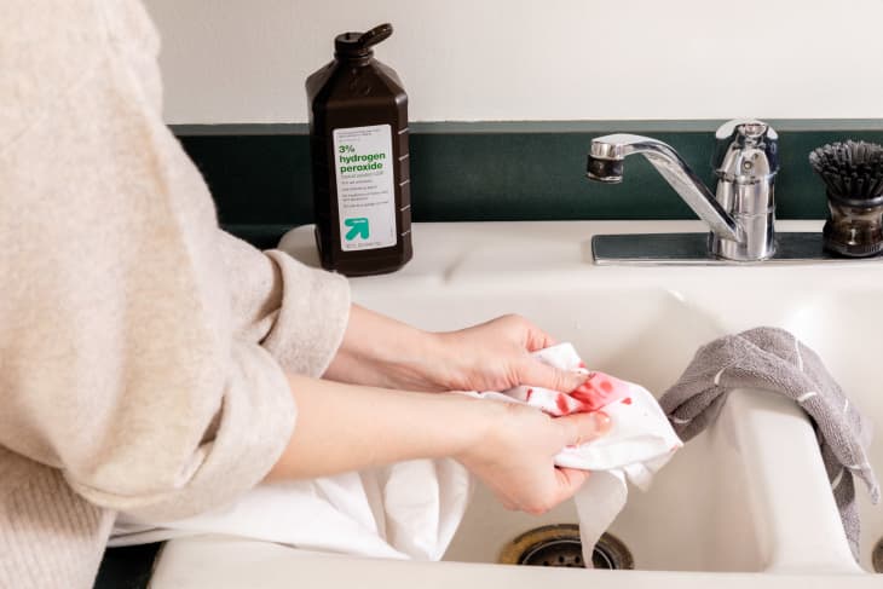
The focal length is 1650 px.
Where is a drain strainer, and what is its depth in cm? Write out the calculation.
Position in the image: (564, 549)
Opposite edges: (505, 547), (630, 553)
Apparent size = √((630 − 505)² + (553 − 547)²) = 125 px
True size ≈ 11.3 cm
Distance = focal length × true size / apparent size = 1650 × 11.3 / 125 = 149.2 cm
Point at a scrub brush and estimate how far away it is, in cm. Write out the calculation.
Position in the image: (850, 169)
Opposite edges: (809, 155), (882, 180)
Apparent size = √((882 − 809)² + (180 − 155)²) = 77 px
True size ≈ 6.7 cm
Distance = focal length × true size / apparent size = 1650 × 6.7 / 77 = 143.6 cm
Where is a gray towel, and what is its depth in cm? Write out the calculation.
Position in the image: (790, 381)
Opposite edges: (700, 350), (877, 485)
Apparent size = √((877 − 700)² + (485 − 350)²) = 223 px
True size ≈ 18.0 cm
Distance = focal length × true size / apparent size = 1650 × 18.0 / 223 = 133.2 cm
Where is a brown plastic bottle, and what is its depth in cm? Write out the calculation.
Position in the image: (359, 160)
Opposite edges: (355, 34), (367, 273)
Apparent size = √((367 − 355)² + (273 − 34)²) = 239 px
True size ≈ 21.1 cm
Distance = focal length × true size / apparent size = 1650 × 21.1 / 239 = 145.7 cm
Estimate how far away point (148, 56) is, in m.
0.97
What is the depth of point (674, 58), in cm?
153.7
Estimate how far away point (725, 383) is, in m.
1.33
